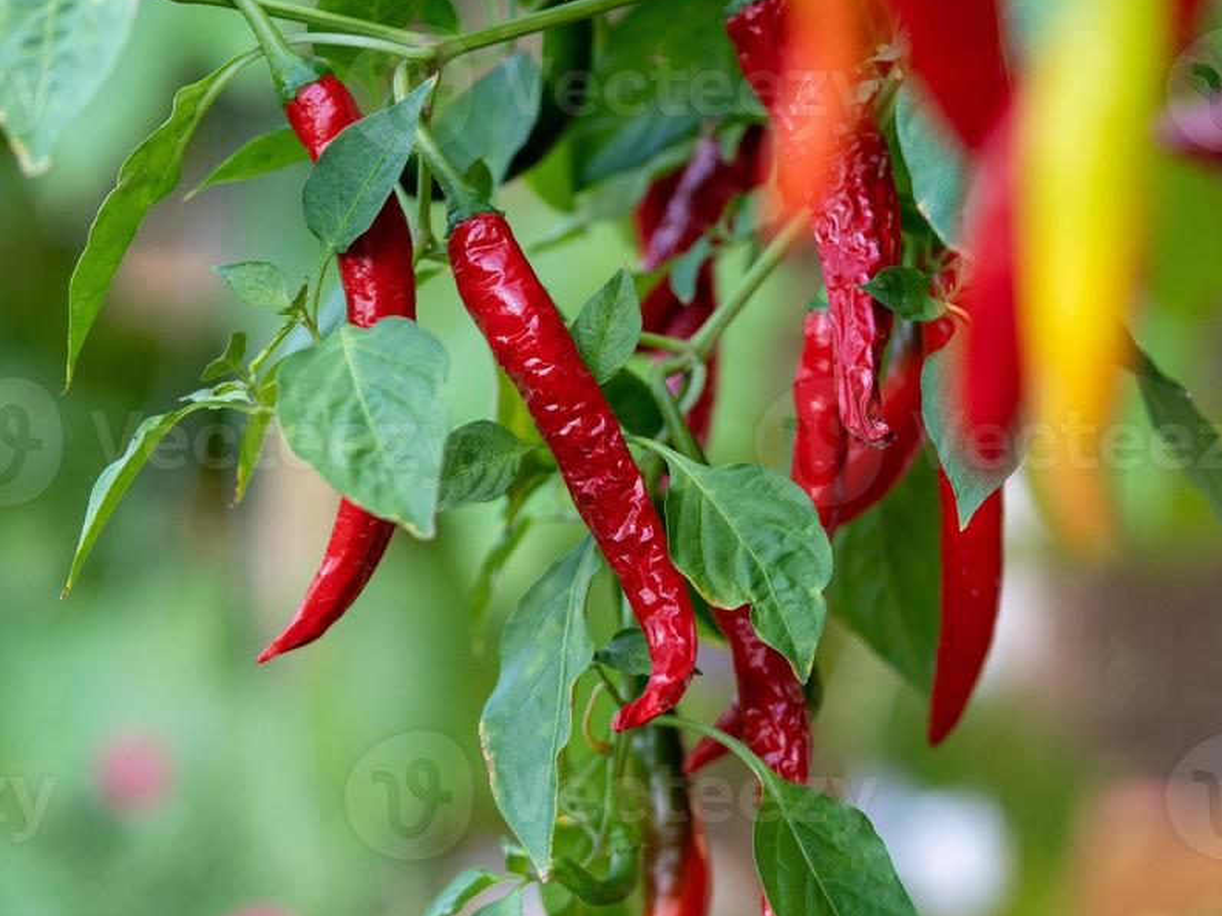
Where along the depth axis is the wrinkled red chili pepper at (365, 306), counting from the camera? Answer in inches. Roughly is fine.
Roughly 21 inches from the viewpoint.

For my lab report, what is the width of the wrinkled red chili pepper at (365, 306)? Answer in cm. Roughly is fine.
Something like 1 centimeter.

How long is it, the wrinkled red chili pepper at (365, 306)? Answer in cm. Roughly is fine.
10 centimeters, roughly.

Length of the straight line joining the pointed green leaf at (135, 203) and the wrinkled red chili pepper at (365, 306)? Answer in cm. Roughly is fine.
The distance is about 4 centimeters.

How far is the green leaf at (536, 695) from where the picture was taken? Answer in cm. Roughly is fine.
Looks like 53 centimeters.

